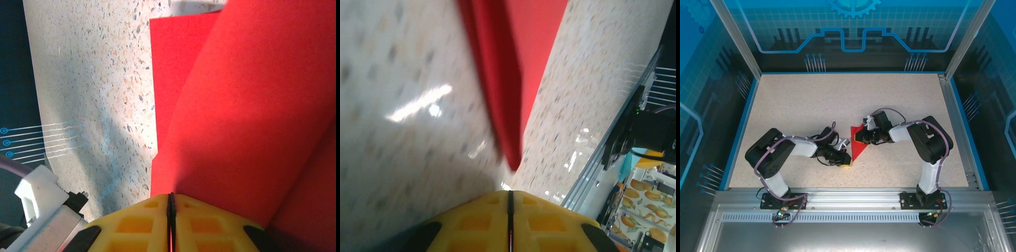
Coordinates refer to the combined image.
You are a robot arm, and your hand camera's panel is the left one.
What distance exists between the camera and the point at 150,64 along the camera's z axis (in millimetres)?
103

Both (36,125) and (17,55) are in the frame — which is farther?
(36,125)

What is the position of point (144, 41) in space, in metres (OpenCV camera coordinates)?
(-0.012, -0.044, 0.103)

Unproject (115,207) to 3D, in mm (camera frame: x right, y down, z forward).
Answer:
(-47, 70, 180)

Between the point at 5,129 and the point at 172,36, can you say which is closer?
the point at 172,36

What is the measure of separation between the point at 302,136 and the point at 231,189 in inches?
1.19

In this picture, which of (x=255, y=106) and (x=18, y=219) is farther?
(x=18, y=219)

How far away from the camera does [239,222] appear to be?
0.211 ft

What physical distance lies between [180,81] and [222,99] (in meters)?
0.024

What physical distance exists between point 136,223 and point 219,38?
68mm

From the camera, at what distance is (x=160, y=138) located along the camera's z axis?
0.341 ft

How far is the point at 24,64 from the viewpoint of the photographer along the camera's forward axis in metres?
0.529

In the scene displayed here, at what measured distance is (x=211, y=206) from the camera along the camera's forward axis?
7.5 centimetres

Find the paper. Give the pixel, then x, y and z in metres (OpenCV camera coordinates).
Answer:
(247,105), at (0.024, -0.007, 0.063)

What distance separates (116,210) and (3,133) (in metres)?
0.564

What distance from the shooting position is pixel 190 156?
8.4 cm

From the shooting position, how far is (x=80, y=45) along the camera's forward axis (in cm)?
18.6

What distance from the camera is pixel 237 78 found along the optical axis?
63mm
